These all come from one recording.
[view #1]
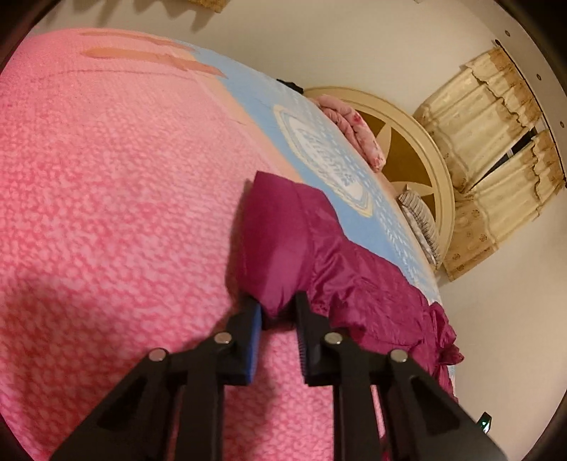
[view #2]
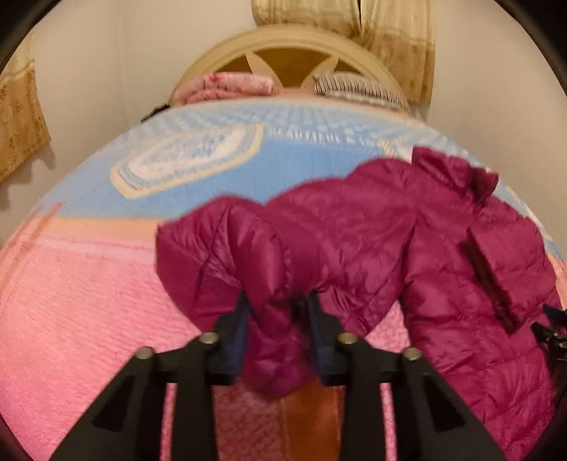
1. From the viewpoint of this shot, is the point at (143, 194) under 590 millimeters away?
yes
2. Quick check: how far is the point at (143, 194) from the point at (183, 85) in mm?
1065 millimeters
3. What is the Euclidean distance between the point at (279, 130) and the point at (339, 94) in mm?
929 millimeters
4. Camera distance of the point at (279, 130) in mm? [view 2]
460 millimeters
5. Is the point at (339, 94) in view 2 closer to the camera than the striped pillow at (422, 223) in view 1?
yes
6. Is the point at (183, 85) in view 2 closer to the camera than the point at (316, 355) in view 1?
no
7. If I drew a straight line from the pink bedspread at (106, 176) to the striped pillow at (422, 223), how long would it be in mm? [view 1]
1627 millimeters
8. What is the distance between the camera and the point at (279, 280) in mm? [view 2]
100 millimeters
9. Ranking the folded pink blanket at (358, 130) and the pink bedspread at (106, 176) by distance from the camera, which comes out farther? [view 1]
the folded pink blanket
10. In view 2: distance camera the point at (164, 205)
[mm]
244 millimeters
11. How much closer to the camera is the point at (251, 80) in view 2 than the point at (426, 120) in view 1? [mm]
331 millimeters
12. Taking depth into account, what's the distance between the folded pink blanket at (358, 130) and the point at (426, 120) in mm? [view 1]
816 millimeters
